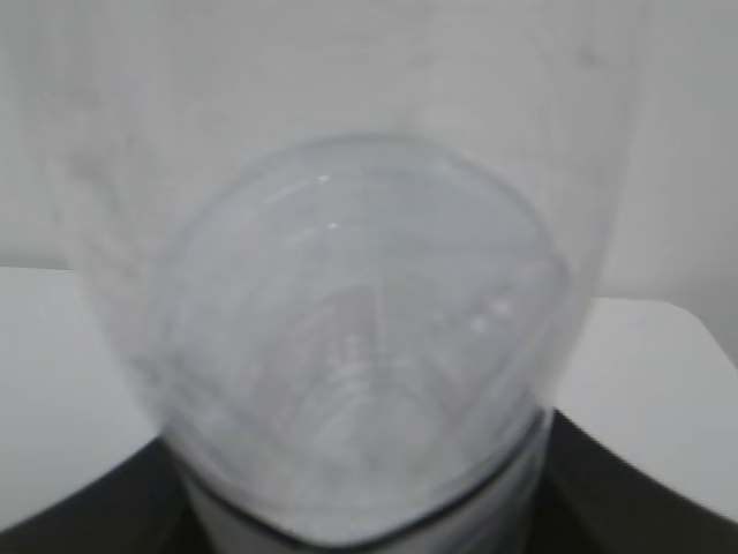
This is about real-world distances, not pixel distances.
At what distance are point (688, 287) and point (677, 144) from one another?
0.426 ft

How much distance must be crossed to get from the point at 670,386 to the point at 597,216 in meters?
0.136

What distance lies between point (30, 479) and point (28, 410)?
0.056 meters

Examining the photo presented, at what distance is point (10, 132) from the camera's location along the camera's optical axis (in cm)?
43.7

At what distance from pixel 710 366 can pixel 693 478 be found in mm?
116

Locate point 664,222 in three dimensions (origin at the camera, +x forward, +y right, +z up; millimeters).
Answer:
(446, 229, 26)

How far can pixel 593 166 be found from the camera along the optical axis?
0.424m

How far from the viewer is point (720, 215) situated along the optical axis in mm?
441

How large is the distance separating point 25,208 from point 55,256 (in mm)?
48

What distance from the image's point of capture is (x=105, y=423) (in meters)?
0.339

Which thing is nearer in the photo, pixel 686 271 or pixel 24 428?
pixel 24 428

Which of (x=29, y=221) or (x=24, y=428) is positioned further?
(x=29, y=221)

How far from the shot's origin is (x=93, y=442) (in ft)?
1.072

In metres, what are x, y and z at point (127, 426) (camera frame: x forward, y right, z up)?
(0.338, -0.145, -0.101)

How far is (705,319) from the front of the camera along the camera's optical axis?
48.7 centimetres

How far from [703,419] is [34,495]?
0.388 meters

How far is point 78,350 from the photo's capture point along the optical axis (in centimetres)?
39.6

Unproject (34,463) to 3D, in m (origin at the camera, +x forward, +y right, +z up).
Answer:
(0.313, -0.185, -0.114)

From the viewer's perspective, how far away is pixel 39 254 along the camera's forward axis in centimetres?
49.3

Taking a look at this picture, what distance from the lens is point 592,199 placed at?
1.435ft
